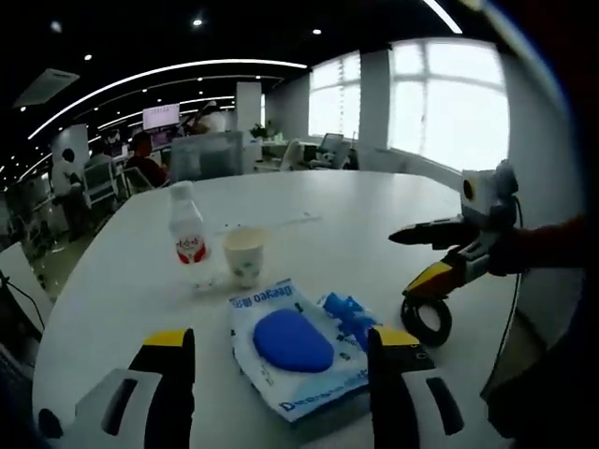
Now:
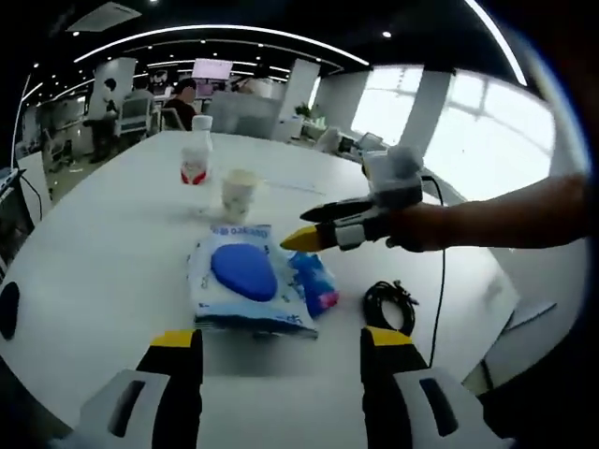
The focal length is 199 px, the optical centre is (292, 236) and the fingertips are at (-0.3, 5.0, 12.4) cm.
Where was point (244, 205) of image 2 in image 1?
[256, 266]
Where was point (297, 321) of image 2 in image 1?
[367, 375]
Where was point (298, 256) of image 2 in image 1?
[331, 303]
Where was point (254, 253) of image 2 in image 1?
[290, 317]
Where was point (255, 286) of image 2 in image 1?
[315, 358]
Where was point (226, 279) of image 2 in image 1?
[285, 362]
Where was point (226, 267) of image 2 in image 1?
[277, 349]
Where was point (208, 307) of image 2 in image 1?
[294, 407]
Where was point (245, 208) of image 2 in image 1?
[259, 269]
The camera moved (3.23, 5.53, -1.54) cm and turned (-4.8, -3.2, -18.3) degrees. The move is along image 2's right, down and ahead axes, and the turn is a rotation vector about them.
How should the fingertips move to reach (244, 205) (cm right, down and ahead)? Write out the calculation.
Match in image 1: (256, 266)
Lens distortion: small
Without the rotation = (256, 266) rotated by (4.8, 3.2, 18.3) degrees = (263, 238)
Shift in y = 238 - 205 = 33 px
Pixels from centre = 238 - 236 = 2 px
Depth = (focal length × move down - pixels from centre × move ahead) / shift = (199 × 5.53 - 2 × (-1.54)) / 33 = (1100.47 - (-3.08)) / 33 = 1103.55 / 33 = 33.4 cm
Right of the camera ≈ -8.2 cm
Down from the camera ≈ -5.3 cm
From the fingertips = (right, down, depth) - fingertips = (-8.2, -5.3, 33.4) - (-0.3, 5.0, 12.4) = (-7.9, -10.3, 21.0) cm
Between the fingers? no
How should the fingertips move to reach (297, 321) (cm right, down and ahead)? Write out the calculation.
Match in image 1: (367, 375)
Lens distortion: too large to triangulate
Depth ≈ 16.8 cm
Right of the camera ≈ 0.4 cm
Down from the camera ≈ 7.7 cm
From the fingertips = (right, down, depth) - fingertips = (0.4, 7.7, 16.8) - (-0.3, 5.0, 12.4) = (0.7, 2.7, 4.4) cm
Between the fingers? no
